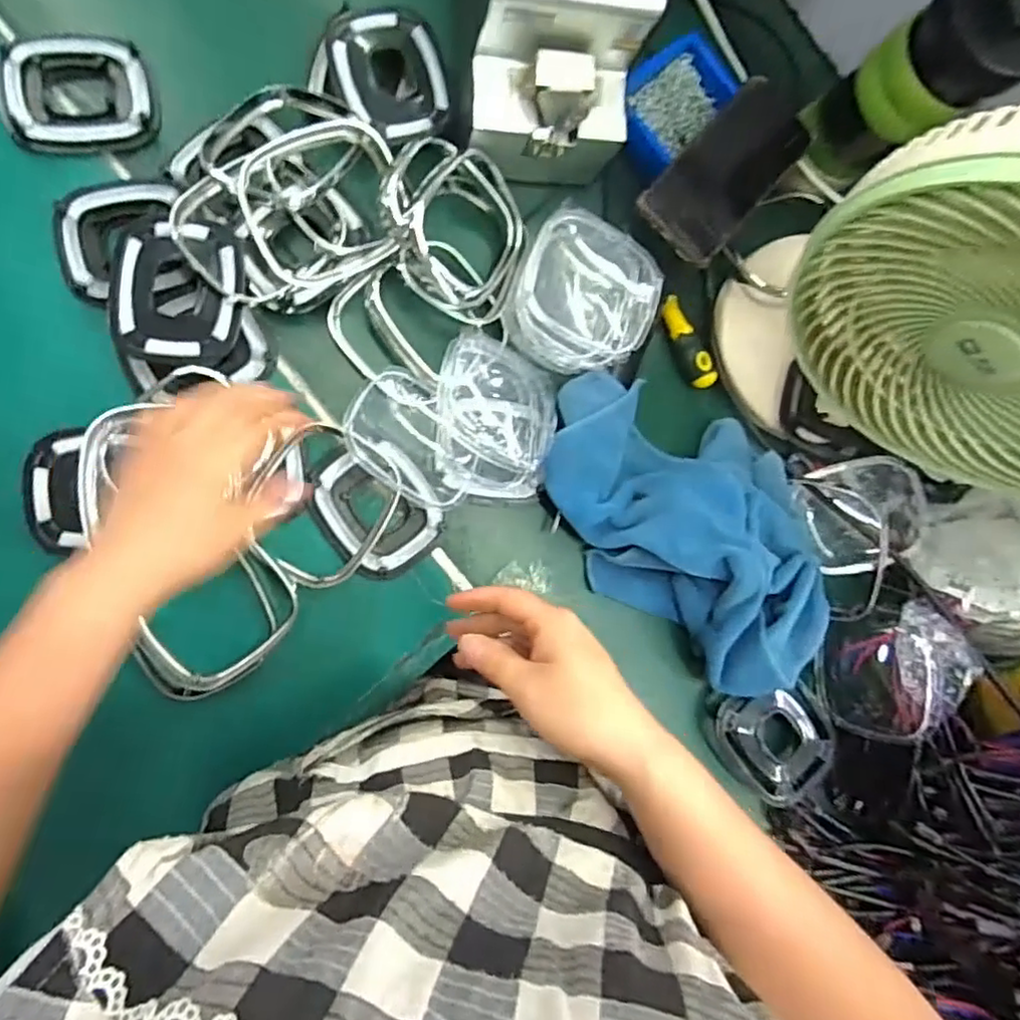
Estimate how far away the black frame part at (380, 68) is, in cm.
53.4
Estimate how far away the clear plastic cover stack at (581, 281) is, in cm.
52.5
